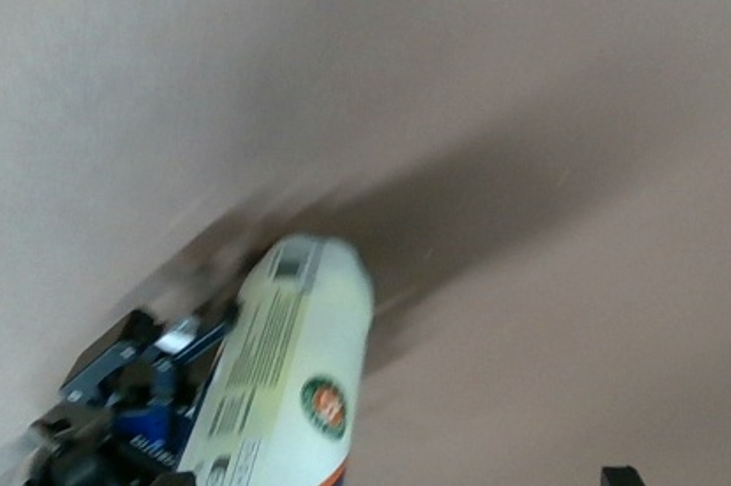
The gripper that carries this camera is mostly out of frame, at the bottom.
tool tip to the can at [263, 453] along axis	101 millimetres
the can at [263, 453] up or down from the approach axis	down
